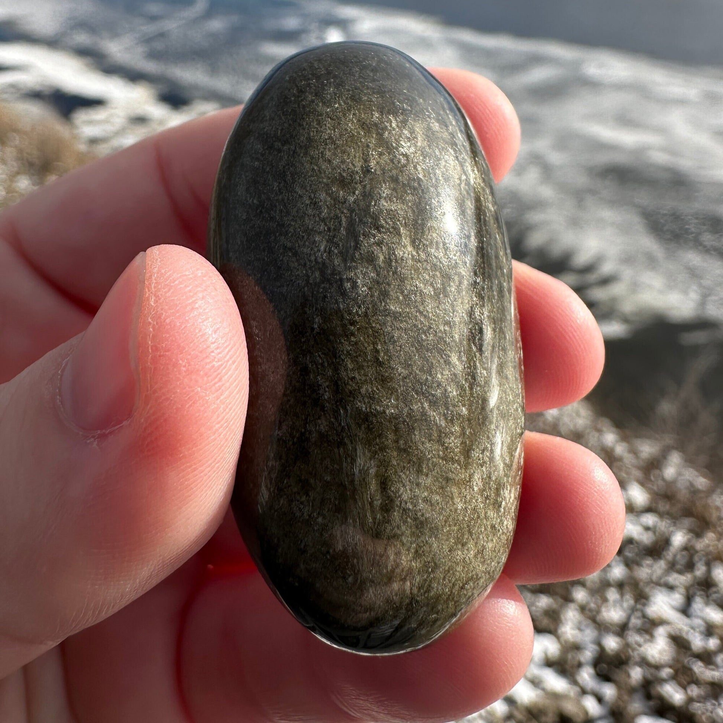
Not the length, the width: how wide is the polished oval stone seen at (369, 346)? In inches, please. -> 1.1 in.
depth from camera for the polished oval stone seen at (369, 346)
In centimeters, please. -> 10.9 cm.
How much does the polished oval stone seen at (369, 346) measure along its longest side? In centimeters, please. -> 6.5 cm.
